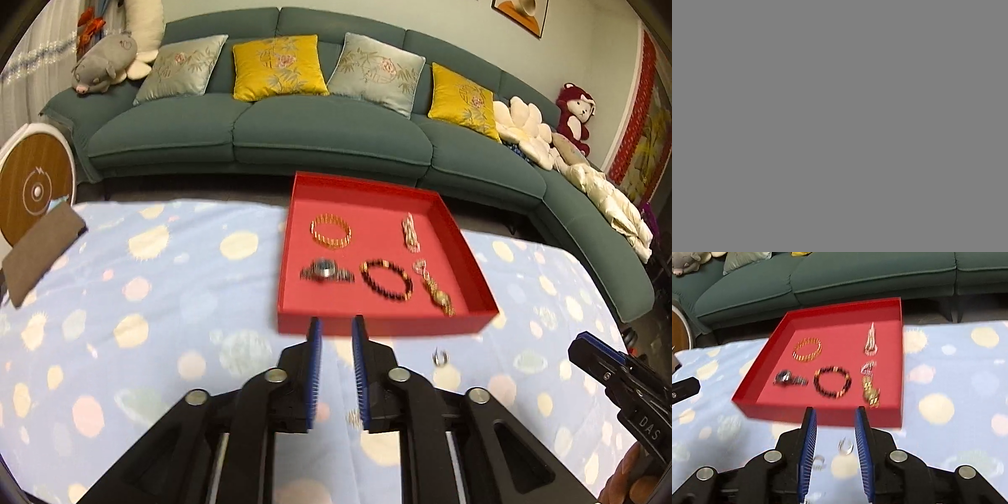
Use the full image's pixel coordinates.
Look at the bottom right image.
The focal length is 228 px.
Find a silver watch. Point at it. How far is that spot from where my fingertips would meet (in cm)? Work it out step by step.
Where the fingertips would meet: pixel (835, 416), depth ≈ 12.9 cm
Silver watch: pixel (790, 379), depth ≈ 36.9 cm
Ahead = object depth - fingertip depth = 36.9 - 12.9 = 24.0 cm
Right of the fingertips ≈ -7.2 cm
Down from the fingertips ≈ 0.6 cm
Distance = √(ahead² + right² + down²) = √(24.0² + (-7.2)² + 0.6²) = 25.1 cm
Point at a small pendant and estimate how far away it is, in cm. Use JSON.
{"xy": [867, 368], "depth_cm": 35.5}
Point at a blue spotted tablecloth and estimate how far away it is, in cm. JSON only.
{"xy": [1000, 409], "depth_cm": 22.5}
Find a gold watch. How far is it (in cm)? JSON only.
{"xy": [871, 395], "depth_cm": 30.1}
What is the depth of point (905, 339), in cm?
38.1
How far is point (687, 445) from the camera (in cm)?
32.4
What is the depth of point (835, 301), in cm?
98.5
